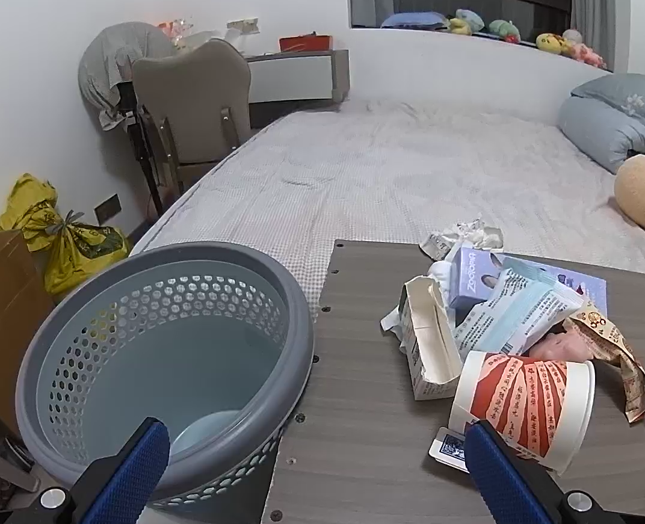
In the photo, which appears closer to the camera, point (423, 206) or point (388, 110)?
point (423, 206)

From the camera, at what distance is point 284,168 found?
902 millimetres

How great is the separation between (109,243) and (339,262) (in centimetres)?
114.1

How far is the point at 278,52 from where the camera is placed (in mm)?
1541

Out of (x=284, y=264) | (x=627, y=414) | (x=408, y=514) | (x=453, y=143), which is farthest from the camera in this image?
(x=453, y=143)

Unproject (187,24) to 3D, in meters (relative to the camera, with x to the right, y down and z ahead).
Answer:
(-0.595, -1.114, 1.354)

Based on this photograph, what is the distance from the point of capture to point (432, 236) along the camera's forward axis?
381 mm

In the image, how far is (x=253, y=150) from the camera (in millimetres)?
1035

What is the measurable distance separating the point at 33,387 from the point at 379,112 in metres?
1.511

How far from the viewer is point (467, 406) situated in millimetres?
188

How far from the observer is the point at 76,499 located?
0.183 ft

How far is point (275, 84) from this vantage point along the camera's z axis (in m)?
1.392

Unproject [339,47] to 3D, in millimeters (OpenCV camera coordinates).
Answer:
(83, -1075, 1619)

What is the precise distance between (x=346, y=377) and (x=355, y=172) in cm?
66.9

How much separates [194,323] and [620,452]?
44.5 cm

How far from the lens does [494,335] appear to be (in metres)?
0.242

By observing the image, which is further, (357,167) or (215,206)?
(357,167)

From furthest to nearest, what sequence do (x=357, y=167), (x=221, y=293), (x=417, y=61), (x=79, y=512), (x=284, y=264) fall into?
(x=417, y=61)
(x=357, y=167)
(x=284, y=264)
(x=221, y=293)
(x=79, y=512)

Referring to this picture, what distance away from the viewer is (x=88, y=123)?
1.316 m

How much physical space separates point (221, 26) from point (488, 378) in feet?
6.679

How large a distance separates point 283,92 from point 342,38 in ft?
1.700

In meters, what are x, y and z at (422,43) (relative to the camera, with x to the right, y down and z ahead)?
(0.483, -1.095, 1.542)

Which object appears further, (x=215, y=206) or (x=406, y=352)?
(x=215, y=206)
